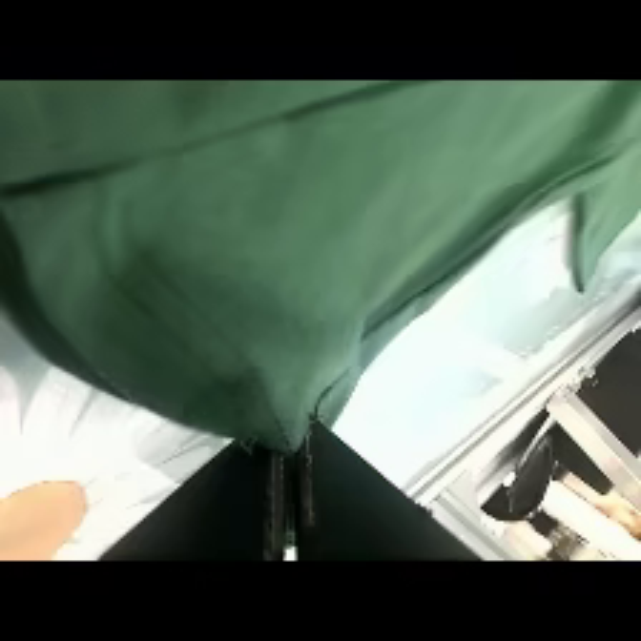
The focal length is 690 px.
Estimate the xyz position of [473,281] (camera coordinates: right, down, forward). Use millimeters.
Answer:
(77, -22, 302)

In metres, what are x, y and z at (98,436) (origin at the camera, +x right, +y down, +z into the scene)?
(-0.050, 0.026, 0.172)

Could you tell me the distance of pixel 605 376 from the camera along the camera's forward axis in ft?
1.88

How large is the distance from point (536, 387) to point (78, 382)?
17.08 inches

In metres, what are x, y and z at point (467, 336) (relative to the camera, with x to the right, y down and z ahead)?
(0.083, 0.002, 0.338)

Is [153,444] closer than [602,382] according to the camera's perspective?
Yes

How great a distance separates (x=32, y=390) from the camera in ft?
0.48

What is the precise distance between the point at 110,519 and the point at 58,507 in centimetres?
2.4

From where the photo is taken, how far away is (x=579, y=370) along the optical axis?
21.72 inches

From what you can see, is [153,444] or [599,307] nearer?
[153,444]

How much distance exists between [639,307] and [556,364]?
144 mm

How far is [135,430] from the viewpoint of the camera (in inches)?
7.17

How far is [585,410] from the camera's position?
537mm

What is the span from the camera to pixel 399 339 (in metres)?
0.28

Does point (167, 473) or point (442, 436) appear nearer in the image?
point (167, 473)

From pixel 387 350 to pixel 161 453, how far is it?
0.371 feet

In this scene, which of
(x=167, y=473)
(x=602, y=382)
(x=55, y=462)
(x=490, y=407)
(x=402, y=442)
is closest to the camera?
(x=55, y=462)

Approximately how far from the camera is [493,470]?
0.59m

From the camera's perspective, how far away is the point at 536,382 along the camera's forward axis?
1.703 ft

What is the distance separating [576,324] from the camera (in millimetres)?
496

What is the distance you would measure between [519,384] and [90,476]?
36.8 cm

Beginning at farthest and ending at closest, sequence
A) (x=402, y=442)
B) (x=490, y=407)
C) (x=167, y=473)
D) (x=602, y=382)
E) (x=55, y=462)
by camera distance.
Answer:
(x=602, y=382)
(x=490, y=407)
(x=402, y=442)
(x=167, y=473)
(x=55, y=462)

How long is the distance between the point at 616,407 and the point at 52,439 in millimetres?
510
